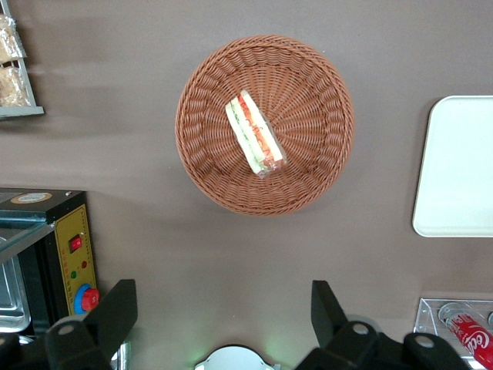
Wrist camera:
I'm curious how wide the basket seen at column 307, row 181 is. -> ~29.1 centimetres
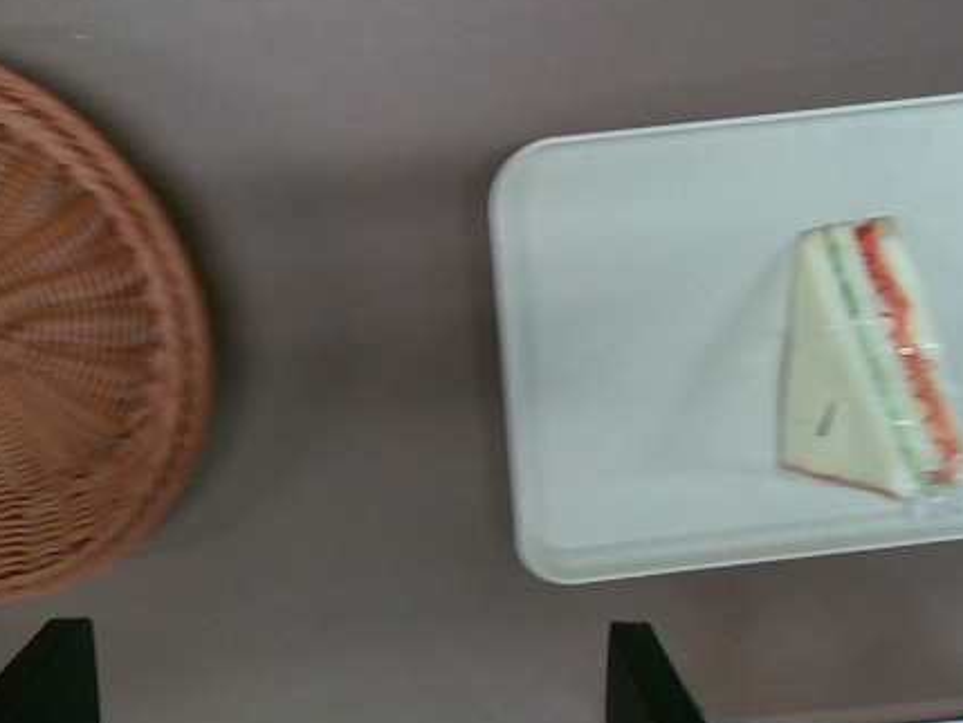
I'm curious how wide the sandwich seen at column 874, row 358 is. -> ~8.5 centimetres
